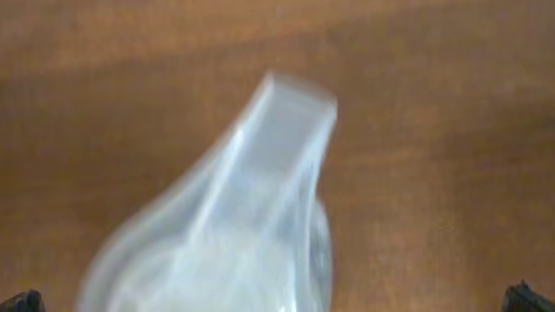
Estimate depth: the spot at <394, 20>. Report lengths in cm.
26.9 centimetres
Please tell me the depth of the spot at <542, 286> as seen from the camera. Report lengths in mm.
219 millimetres
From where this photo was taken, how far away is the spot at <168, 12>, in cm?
28.2 centimetres
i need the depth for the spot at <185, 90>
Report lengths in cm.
26.4 centimetres
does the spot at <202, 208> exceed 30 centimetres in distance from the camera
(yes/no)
no
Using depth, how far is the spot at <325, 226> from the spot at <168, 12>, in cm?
16.0 centimetres
